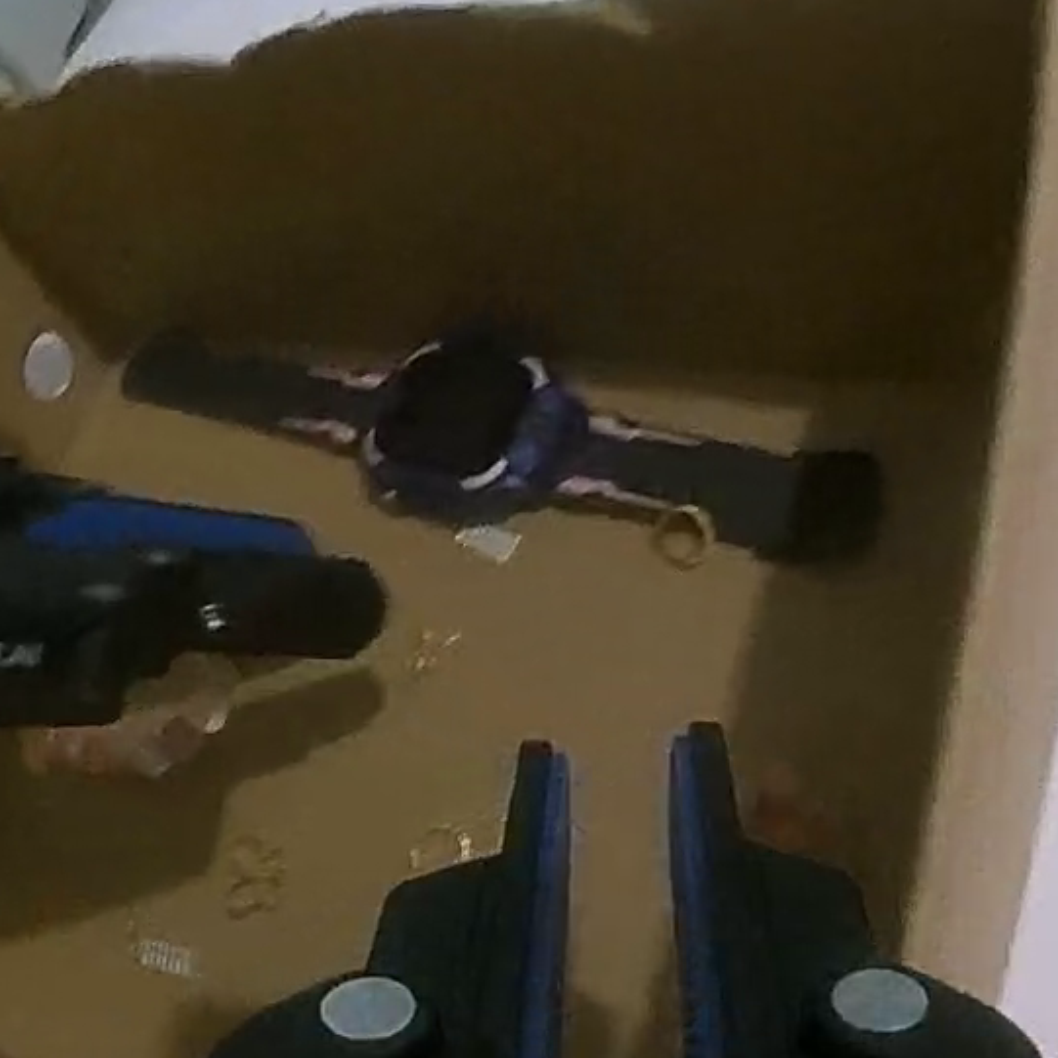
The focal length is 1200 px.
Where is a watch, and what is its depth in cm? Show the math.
Position in the image: (474, 431)
Edge pixels: (493, 519), (514, 345)
Size in the image = sqrt((514 - 493)^2 + (519 - 345)^2) = 175 px
Real size ≈ 4.1 cm
Depth = focal length * real size / size in the image = 1200 * 4.1 / 175 = 28.1 cm
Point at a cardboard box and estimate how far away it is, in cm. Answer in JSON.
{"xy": [767, 200], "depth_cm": 21.3}
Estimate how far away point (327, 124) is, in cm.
23.1
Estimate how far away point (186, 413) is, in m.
0.33
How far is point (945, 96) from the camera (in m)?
0.18
